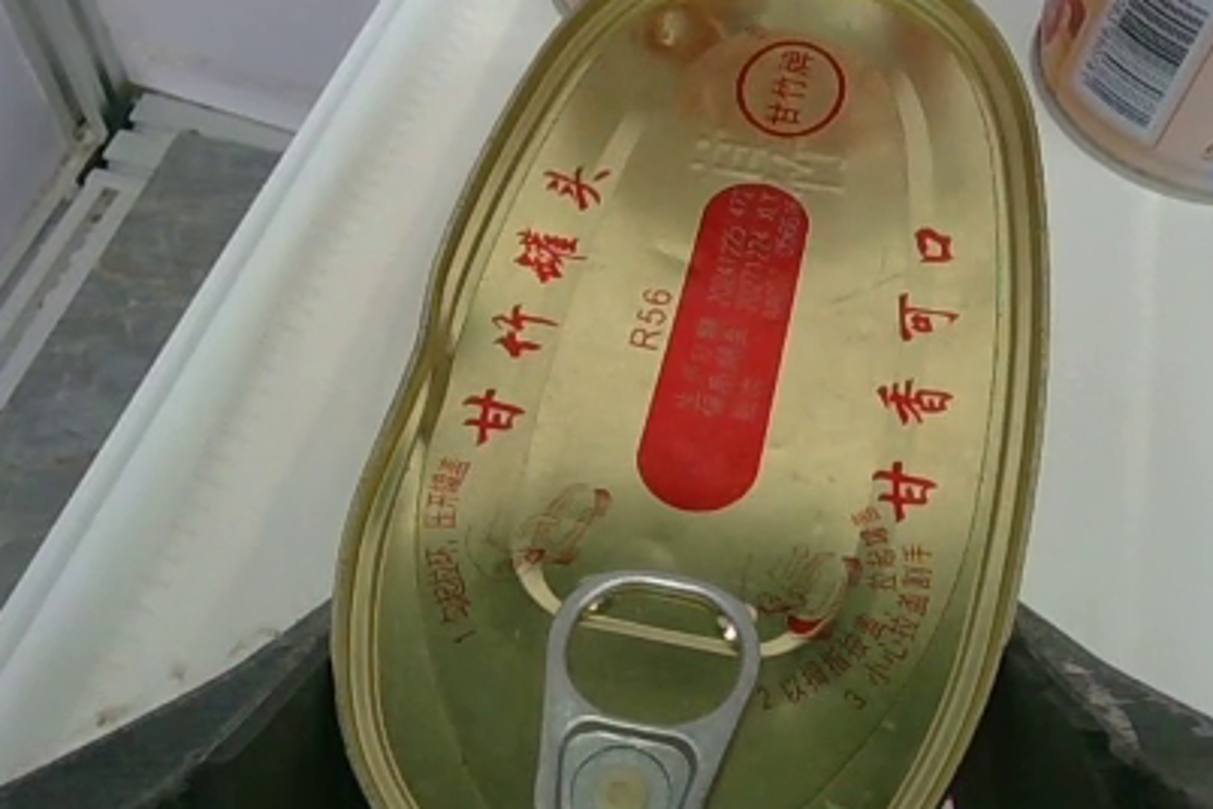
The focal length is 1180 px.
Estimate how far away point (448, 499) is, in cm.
12.7
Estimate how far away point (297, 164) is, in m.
0.195
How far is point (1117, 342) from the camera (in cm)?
19.8
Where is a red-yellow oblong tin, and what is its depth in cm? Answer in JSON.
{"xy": [704, 393], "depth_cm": 13.8}
